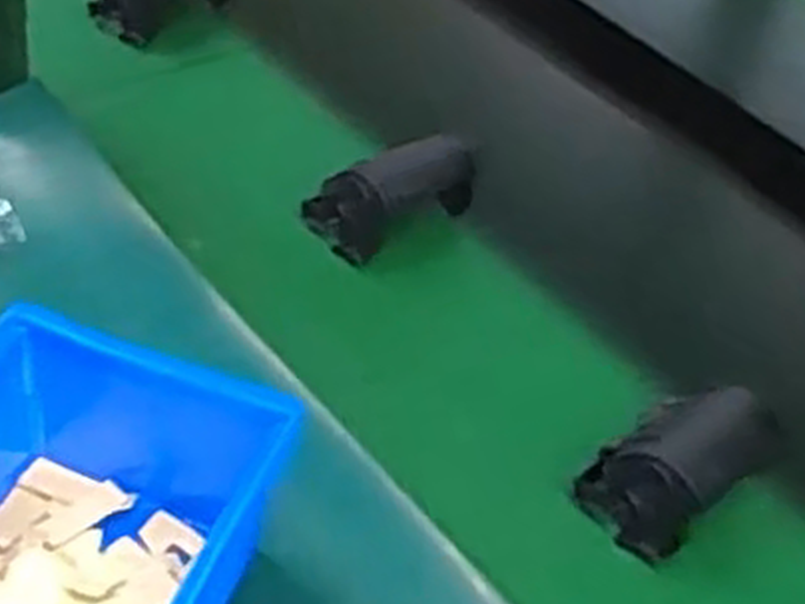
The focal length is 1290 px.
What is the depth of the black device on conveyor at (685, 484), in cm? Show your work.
Edge pixels: (608, 532), (752, 392)
True size ≈ 7.7 cm
Size in pixels = √((752 − 608)² + (532 − 392)²) = 201 px
Distance from the camera = focal length × true size / size in pixels = 1290 × 7.7 / 201 = 49.4 cm
